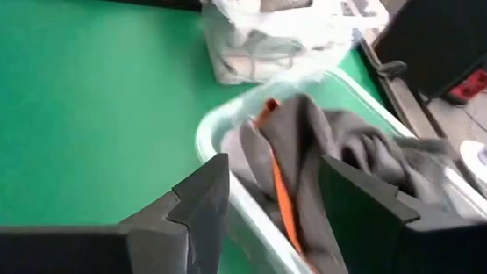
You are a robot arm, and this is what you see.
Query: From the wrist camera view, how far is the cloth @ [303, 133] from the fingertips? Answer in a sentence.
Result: Measured from the fingertips, the cloth @ [303, 133] is 13.1 cm away.
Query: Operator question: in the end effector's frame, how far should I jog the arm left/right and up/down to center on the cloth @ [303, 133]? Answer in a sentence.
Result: In the tool frame, pointing the fingers straight at the cloth @ [303, 133] calls for a shift of 3.4 cm to the right and 3.9 cm down.
